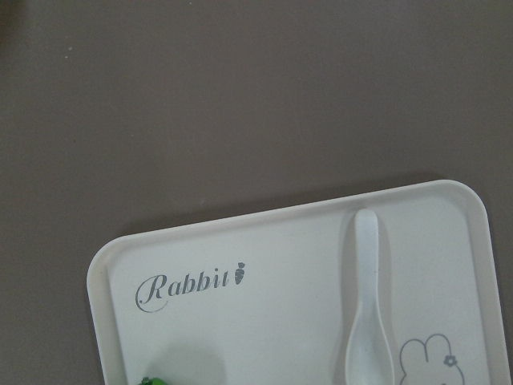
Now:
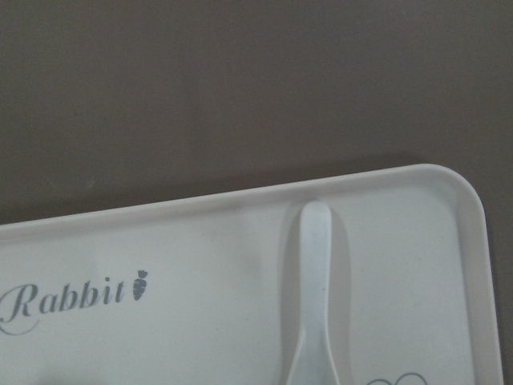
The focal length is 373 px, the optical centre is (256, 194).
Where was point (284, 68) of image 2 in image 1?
[339, 114]
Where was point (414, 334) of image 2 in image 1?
[439, 304]
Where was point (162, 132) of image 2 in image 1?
[252, 163]
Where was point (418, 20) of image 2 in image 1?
[434, 76]
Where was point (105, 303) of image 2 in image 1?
[215, 287]
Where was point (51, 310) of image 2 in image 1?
[177, 293]
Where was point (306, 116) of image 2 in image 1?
[355, 148]
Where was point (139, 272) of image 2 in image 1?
[239, 263]
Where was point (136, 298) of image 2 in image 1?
[237, 283]
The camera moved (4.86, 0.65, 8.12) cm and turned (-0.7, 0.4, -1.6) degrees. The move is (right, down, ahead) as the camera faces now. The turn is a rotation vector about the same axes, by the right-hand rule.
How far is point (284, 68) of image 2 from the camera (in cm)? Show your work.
Match in image 1: (339, 114)
Lens distortion: small
With the camera's turn undone = (339, 114) rotated by (0.7, -0.4, 1.6) degrees = (339, 112)
Shift in x = 339 - 284 = 55 px
Pixels from centre = 339 - 256 = 83 px
Depth = (focal length * move right - pixels from centre * move ahead) / shift = (373 * 4.86 - 83 * 8.12) / 55 = (1812.78 - 673.96) / 55 = 1138.82 / 55 = 20.7 cm
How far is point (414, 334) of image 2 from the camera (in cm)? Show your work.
Match in image 1: (439, 304)
Lens distortion: small
With the camera's turn undone = (439, 304) rotated by (0.7, -0.4, 1.6) degrees = (432, 304)
Shift in y = 304 - 334 = -30 px
Pixels from centre = 304 - 194 = 110 px
Depth = (focal length * move down - pixels from centre * move ahead) / shift = (373 * 0.65 - 110 * 8.12) / (-30) = (242.45 - 893.2) / (-30) = -650.75 / (-30) = 21.7 cm
